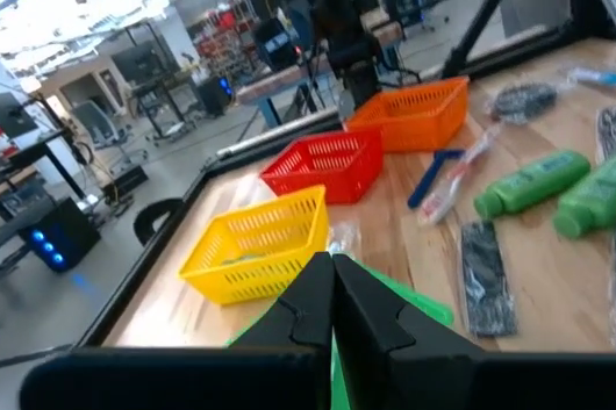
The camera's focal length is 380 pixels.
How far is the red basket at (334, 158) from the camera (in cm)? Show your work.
Physical size ≈ 16.6 cm
Opposite edges: (261, 172), (381, 165)
Size in the image = √((381 − 261)² + (172 − 165)²) = 120 px
Distance from the camera = focal length × physical size / size in the image = 380 × 16.6 / 120 = 52.6 cm
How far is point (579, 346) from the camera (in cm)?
22.1
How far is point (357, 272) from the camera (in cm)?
8.9
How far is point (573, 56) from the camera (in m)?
0.56
